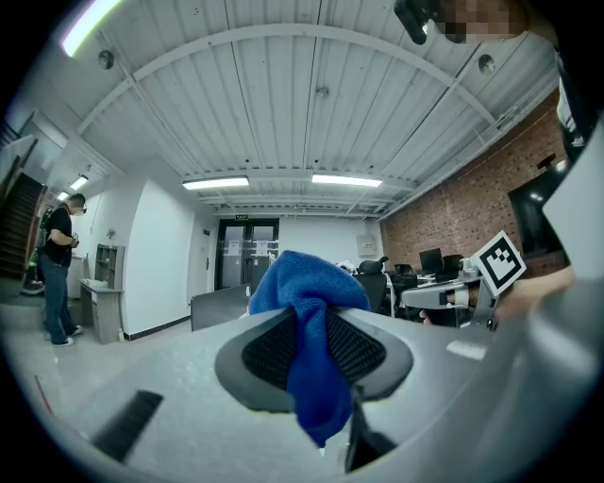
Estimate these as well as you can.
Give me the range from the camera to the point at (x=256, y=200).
Roughly 3.219 m.
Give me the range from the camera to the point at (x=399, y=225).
Roughly 3.359 m.
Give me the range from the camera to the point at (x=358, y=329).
Roughly 0.072 m.
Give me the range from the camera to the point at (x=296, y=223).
Roughly 4.241 m.
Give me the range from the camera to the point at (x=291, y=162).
Roughly 2.315 m.
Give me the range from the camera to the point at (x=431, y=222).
Roughly 2.331 m.
